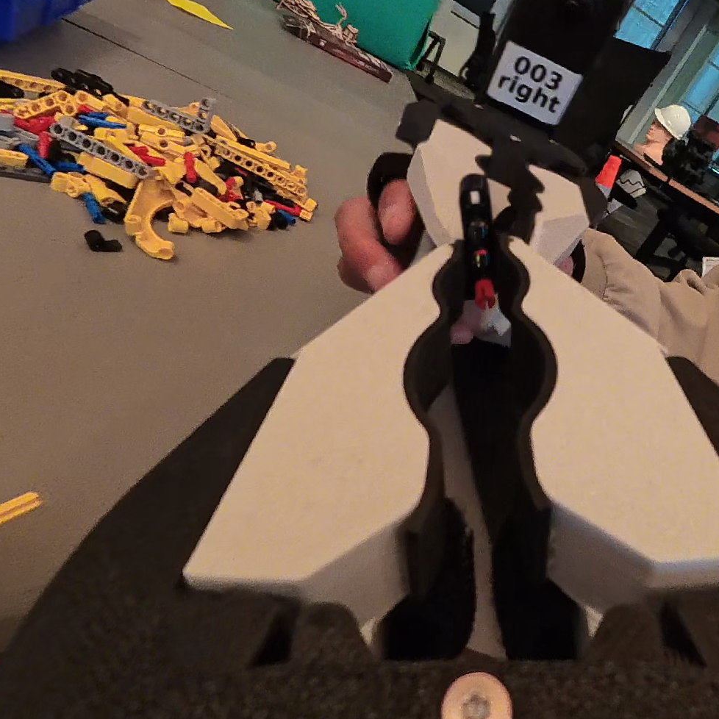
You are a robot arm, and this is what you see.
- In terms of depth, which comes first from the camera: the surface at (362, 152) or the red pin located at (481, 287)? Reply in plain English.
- Out of the surface at (362, 152) and the red pin located at (481, 287), closest to the camera is the red pin located at (481, 287).
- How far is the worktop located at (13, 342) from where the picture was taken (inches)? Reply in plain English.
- From where the picture was taken, the worktop located at (13, 342) is about 10.2in away.
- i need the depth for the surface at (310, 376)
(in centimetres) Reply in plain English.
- The camera is separated from the surface at (310, 376) by 9.6cm.
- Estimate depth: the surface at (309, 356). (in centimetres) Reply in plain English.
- In this image, the depth of the surface at (309, 356) is roughly 10.0cm.
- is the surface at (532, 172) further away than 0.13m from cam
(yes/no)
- yes
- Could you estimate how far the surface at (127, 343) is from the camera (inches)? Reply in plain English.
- The surface at (127, 343) lies at roughly 11.1in from the camera.
